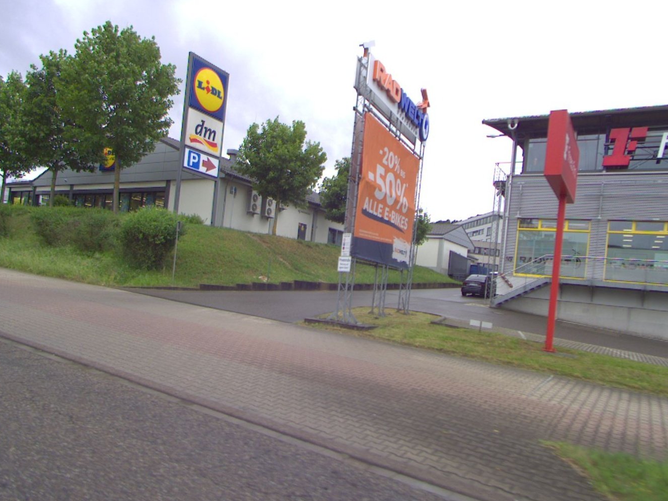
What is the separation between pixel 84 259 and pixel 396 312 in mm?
13956

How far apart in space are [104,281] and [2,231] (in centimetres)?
1456

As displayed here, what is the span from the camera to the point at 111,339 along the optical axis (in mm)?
8533

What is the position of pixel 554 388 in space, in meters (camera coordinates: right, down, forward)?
(3.73, 2.25, 8.34)

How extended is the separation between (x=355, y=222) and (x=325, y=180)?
24.8 metres

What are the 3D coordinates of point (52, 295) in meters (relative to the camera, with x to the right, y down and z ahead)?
(-7.77, 1.20, 13.45)

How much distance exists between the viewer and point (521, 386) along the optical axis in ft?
26.7

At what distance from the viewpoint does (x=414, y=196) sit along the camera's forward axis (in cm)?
1780

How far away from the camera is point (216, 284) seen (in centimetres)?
2047

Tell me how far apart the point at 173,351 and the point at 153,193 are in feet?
101

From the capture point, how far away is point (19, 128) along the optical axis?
30.8m

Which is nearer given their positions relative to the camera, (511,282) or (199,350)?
(199,350)

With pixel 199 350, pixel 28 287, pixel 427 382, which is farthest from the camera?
pixel 28 287

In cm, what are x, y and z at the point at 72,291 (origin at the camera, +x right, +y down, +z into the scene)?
(-807, 122, 1507)

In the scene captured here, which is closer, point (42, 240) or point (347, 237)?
point (347, 237)

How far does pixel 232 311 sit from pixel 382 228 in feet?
16.8

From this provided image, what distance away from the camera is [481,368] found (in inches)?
376

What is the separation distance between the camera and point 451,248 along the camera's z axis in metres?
54.1

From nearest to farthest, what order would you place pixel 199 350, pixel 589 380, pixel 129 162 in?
1. pixel 199 350
2. pixel 589 380
3. pixel 129 162

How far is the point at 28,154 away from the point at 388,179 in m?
28.1

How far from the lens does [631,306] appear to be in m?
23.3

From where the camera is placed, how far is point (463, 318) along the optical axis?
1971 cm

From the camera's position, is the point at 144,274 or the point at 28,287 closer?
the point at 28,287
